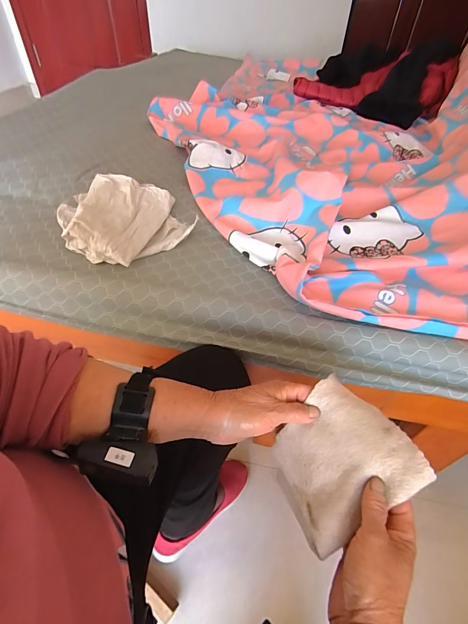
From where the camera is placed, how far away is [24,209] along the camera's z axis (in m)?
0.715

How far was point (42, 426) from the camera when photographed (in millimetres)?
304

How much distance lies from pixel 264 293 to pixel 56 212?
0.478m

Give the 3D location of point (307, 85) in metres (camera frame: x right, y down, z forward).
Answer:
(0.273, -0.832, 1.211)

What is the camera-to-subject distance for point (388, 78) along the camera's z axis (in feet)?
3.695

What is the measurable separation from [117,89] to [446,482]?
178.6 centimetres

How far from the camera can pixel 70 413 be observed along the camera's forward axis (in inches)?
12.39

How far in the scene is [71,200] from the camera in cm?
73.5

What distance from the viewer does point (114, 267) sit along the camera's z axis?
23.45 inches

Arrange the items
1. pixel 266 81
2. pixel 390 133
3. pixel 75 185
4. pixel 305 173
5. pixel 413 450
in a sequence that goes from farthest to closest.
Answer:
1. pixel 266 81
2. pixel 390 133
3. pixel 75 185
4. pixel 305 173
5. pixel 413 450

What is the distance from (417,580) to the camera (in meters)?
0.695

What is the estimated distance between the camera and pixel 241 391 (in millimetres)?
352

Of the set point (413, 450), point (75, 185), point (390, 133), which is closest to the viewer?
point (413, 450)

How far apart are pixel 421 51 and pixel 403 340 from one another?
1142 mm

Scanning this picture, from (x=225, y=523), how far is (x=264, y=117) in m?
1.100

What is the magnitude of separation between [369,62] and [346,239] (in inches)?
45.98

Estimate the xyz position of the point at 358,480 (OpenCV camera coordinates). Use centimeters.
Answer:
(12.4, 16.7, 32.2)

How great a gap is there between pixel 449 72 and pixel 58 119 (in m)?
1.295

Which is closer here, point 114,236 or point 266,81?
point 114,236

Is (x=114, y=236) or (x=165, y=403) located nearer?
(x=165, y=403)

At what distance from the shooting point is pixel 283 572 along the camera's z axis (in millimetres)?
671

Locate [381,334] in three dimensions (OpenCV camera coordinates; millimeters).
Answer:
(231, 35, 505)

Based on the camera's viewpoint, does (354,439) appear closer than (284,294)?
Yes
